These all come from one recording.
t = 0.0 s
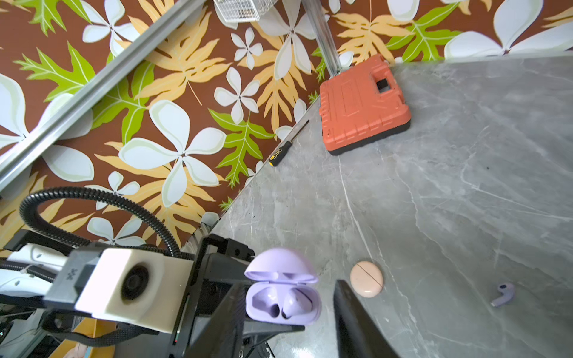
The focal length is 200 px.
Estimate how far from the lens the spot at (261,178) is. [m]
Close to 0.637 m.

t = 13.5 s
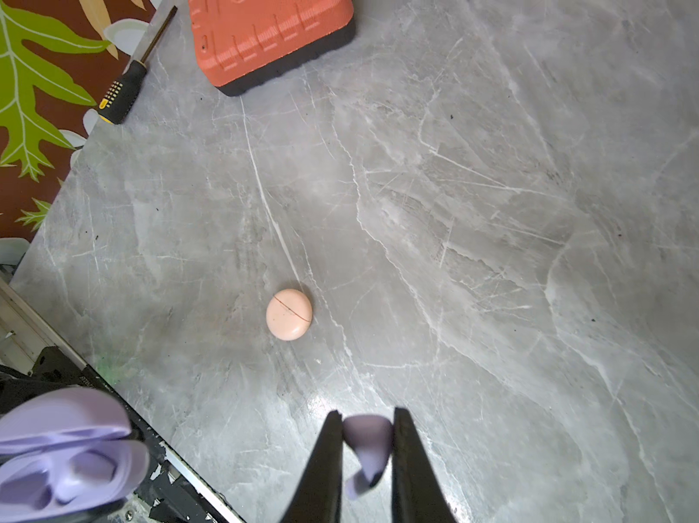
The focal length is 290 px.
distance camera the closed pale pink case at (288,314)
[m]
Close to 0.304 m.

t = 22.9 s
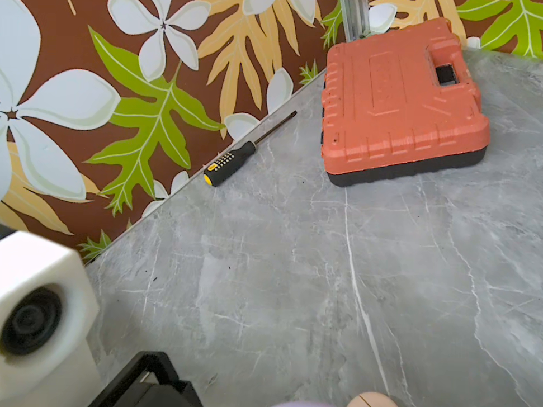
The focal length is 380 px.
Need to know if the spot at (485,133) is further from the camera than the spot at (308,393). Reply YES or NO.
YES

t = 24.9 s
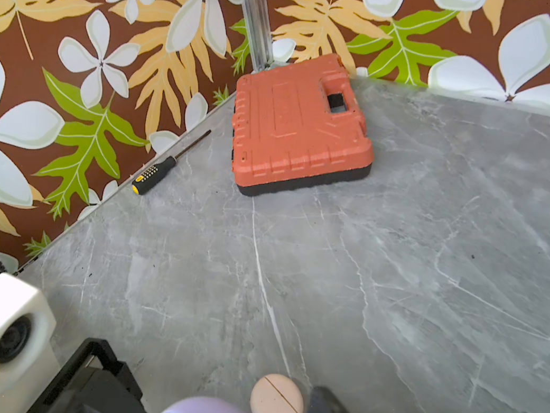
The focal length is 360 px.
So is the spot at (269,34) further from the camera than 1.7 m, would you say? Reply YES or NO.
NO

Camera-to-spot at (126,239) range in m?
Maybe 0.536 m.

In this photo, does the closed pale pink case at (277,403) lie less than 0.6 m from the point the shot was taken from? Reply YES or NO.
YES

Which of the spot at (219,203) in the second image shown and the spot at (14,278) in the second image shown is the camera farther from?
The spot at (14,278) in the second image shown sits farther back.

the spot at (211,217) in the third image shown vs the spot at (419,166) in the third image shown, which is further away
The spot at (211,217) in the third image shown is the farther one.

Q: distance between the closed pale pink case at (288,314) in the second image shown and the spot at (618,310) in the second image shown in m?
roughly 0.297 m

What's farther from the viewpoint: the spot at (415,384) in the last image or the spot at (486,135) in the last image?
That would be the spot at (486,135) in the last image.

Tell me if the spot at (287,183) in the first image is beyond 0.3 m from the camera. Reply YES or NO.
YES

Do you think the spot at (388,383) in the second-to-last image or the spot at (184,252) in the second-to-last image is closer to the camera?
The spot at (388,383) in the second-to-last image is in front.

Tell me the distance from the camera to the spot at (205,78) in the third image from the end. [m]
Close to 0.418 m.

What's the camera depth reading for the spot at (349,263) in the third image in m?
About 0.415 m.

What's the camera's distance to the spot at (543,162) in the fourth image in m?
I'd say 0.529 m.

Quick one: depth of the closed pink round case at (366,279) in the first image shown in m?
Somewhere near 0.316 m.

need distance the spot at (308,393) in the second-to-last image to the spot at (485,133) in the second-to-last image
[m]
Around 0.322 m, point to point.

